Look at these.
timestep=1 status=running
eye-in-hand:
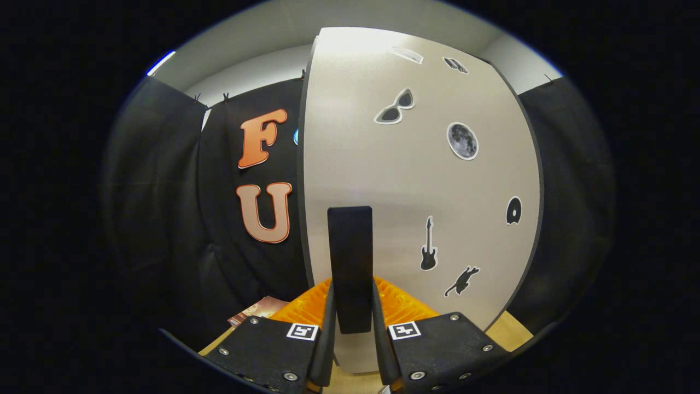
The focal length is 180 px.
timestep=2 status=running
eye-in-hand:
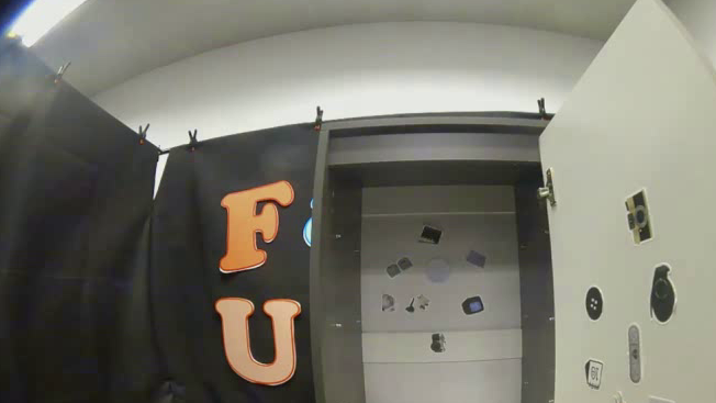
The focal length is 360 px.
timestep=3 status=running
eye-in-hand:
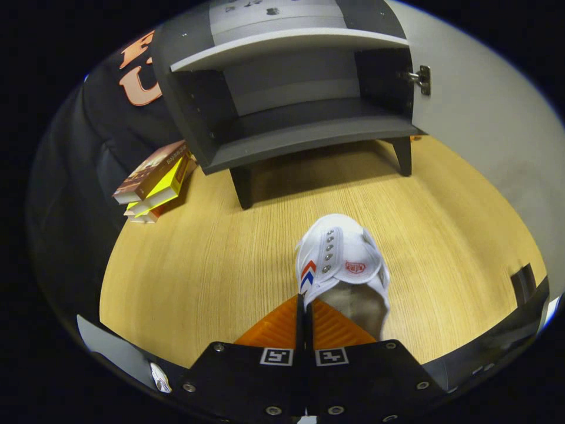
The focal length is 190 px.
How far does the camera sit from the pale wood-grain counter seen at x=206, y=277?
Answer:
11.3in
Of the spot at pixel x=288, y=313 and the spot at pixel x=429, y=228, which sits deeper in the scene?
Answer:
the spot at pixel x=429, y=228
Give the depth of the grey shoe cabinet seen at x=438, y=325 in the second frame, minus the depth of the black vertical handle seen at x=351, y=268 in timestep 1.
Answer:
22.1in
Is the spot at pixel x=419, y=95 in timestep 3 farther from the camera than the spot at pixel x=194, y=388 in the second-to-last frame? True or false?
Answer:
false
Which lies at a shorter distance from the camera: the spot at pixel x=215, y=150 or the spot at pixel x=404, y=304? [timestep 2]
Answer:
the spot at pixel x=404, y=304
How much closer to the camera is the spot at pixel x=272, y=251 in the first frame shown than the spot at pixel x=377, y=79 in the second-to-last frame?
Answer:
24.1in
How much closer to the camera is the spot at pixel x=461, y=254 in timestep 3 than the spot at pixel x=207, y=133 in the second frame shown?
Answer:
45.2in
